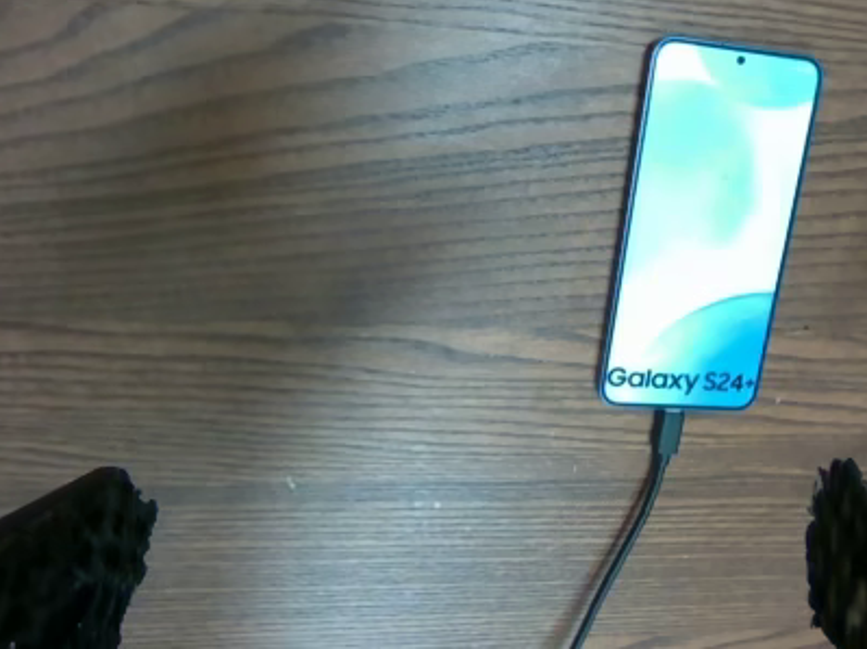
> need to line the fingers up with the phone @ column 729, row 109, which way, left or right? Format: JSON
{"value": "right"}
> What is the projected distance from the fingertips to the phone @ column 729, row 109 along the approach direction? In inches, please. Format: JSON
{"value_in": 8.5}
